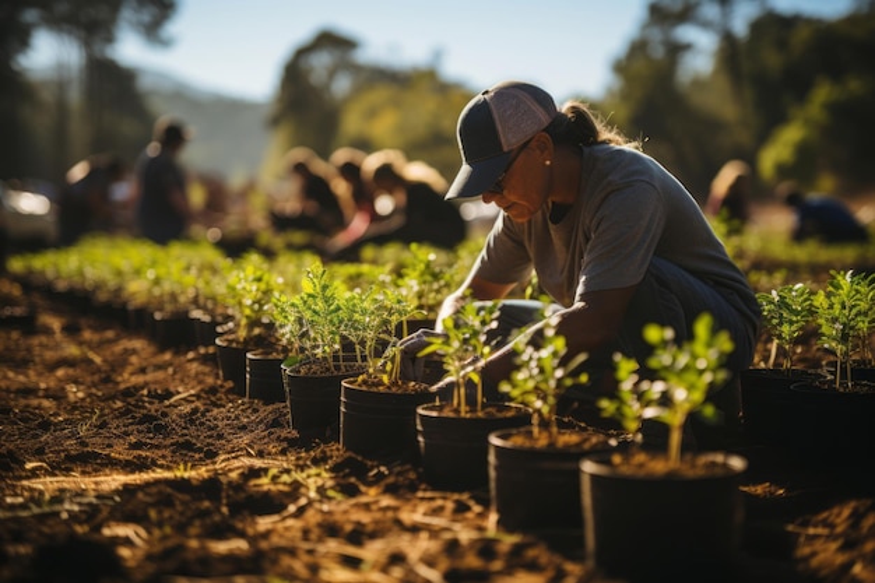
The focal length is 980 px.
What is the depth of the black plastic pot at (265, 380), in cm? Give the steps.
Edge pixels: (265, 351), (265, 403)
True span ~ 26.9 cm
Span in the image = 403 - 351 = 52 px
Distance = focal length * true span / span in the image = 980 * 26.9 / 52 = 507.0 cm
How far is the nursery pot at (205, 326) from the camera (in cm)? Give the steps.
Edge pixels: (204, 310), (204, 347)
True span ~ 26.9 cm
Span in the image = 347 - 310 = 37 px
Distance = focal length * true span / span in the image = 980 * 26.9 / 37 = 712.5 cm
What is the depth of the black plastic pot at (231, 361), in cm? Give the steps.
Edge pixels: (233, 335), (235, 393)
True span ~ 33.4 cm
Span in the image = sqrt((235 - 233)**2 + (393 - 335)**2) = 58 px
Distance = focal length * true span / span in the image = 980 * 33.4 / 58 = 564.3 cm
